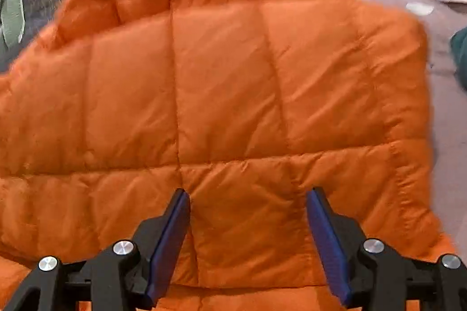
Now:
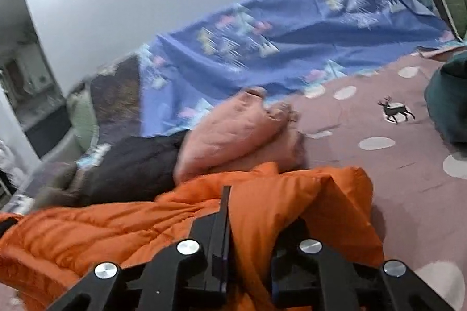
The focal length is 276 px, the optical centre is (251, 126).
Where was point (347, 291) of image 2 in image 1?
on the gripper
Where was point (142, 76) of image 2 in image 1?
out of view
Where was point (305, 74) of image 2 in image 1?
out of view
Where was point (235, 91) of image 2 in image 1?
out of view
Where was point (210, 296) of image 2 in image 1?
on the gripper
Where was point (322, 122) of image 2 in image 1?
hidden
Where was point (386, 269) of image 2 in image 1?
on the gripper
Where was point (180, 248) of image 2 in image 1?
on the gripper
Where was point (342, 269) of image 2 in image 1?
on the gripper
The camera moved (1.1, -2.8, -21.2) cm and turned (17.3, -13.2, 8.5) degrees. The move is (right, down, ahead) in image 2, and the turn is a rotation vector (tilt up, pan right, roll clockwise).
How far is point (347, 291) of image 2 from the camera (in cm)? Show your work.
In image 1: it moves with the camera, so can't triangulate
Estimated depth ≈ 5.7 cm
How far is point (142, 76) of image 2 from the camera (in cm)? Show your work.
In image 1: out of view, so can't triangulate
Estimated depth ≈ 136.4 cm
